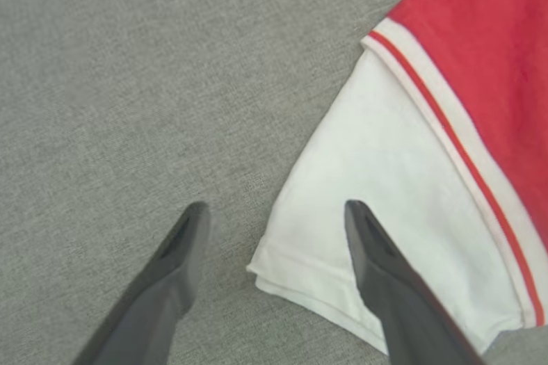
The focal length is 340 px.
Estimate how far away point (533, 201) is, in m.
0.150
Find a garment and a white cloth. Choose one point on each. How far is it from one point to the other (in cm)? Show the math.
Garment: pixel (541, 52), depth ~ 15.2 cm
White cloth: pixel (374, 158), depth ~ 15.4 cm
Gap across the image ~ 9.3 cm
Depth gap = 15.4 - 15.2 = 0.2 cm
Straight-line distance = sqrt(gap across the image**2 + depth gap**2) = sqrt(9.3**2 + 0.2**2) = 9.3 cm
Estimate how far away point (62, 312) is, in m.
0.154
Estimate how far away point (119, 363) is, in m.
0.061
